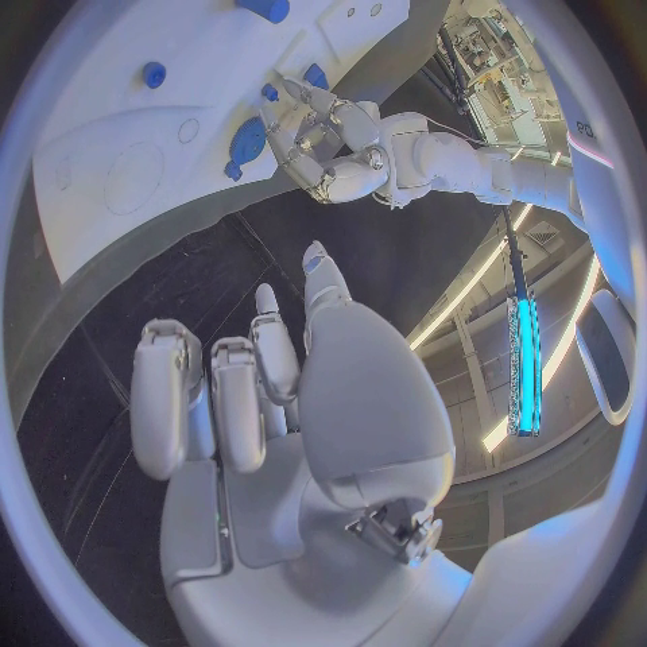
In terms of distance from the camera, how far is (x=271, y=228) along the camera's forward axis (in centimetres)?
78.5

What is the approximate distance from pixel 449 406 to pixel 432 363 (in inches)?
30.89

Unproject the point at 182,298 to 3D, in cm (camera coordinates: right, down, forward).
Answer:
(-43.8, -6.6, 50.5)

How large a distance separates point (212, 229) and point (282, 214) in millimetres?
310

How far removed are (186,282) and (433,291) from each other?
1.27 metres

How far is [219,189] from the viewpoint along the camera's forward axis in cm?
24.1

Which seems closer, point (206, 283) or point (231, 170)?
point (231, 170)

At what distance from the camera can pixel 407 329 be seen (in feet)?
3.78

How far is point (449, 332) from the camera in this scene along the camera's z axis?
8.707 ft

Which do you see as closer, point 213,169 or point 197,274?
point 213,169

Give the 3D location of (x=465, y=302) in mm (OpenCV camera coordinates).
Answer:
(2819, -319, 2769)

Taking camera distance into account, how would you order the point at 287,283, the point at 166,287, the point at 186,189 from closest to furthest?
the point at 186,189
the point at 166,287
the point at 287,283

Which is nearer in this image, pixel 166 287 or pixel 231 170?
pixel 231 170

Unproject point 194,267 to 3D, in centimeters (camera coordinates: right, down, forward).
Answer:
(-42.5, -15.7, 54.8)

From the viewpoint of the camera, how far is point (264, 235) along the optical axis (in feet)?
2.61

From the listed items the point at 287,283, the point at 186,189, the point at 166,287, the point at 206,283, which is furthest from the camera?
the point at 287,283

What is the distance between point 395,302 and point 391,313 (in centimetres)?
6.4

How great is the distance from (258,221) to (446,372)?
301.2 cm

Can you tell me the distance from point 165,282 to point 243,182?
39.7 cm

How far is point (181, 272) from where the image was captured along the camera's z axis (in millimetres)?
506

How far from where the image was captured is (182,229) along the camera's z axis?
0.23 meters

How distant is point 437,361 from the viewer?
267.7 cm

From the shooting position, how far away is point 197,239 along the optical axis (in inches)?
22.11
